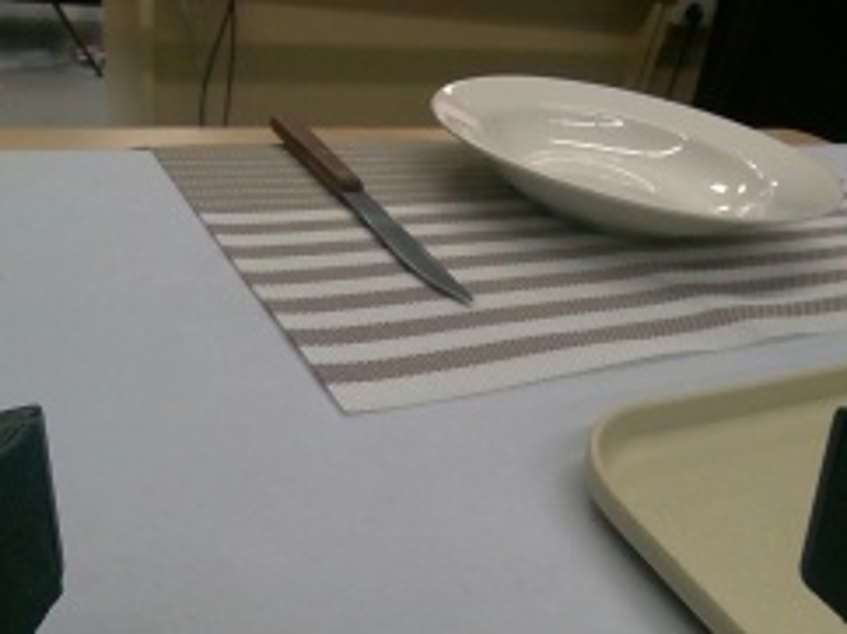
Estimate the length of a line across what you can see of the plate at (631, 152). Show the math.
Physical size: about 19.6 cm
Opposite edges: (436, 113), (830, 211)
Apparent size = sqrt((830 - 436)^2 + (211 - 113)^2) = 406 px
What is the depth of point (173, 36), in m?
1.414
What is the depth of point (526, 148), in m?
0.444
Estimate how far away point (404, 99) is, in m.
1.707
